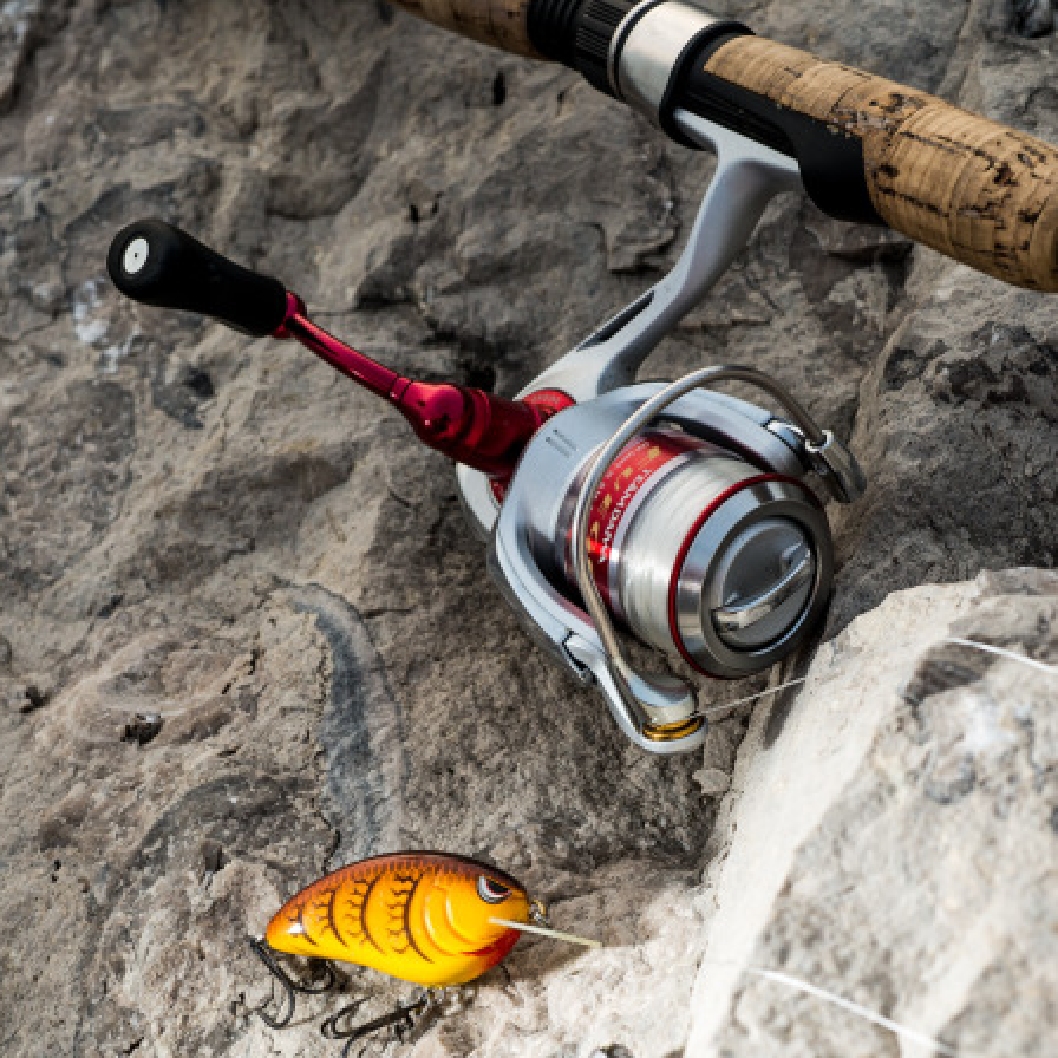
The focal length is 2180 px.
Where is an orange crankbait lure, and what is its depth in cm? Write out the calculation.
Location: (400, 931)
Endpoints: (265, 962), (537, 900)
Span in pixels = sqrt((537 - 265)^2 + (962 - 900)^2) = 279 px
Real span: about 5.9 cm
Depth = focal length * real span / span in pixels = 2180 * 5.9 / 279 = 46.1 cm
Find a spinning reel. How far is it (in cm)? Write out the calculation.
Location: (603, 468)
Endpoints: (128, 227), (823, 596)
Span in pixels = sqrt((823 - 128)^2 + (596 - 227)^2) = 787 px
Real span: about 17.2 cm
Depth = focal length * real span / span in pixels = 2180 * 17.2 / 787 = 47.6 cm
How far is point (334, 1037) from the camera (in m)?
0.477
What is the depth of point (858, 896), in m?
0.396
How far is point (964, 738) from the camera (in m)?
0.403
